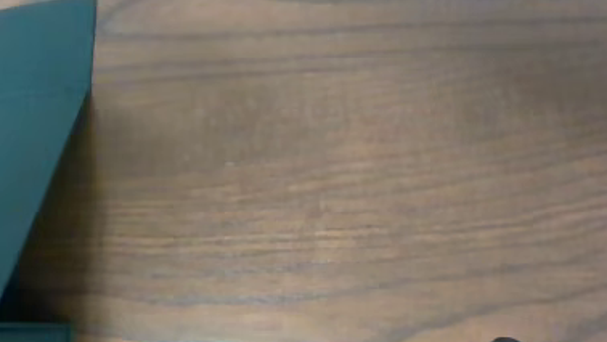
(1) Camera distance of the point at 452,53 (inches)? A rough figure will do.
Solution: approx. 13 inches
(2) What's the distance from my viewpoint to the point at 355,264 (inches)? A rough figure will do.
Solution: approx. 12 inches
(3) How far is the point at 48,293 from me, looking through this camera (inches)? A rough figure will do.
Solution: approx. 13 inches
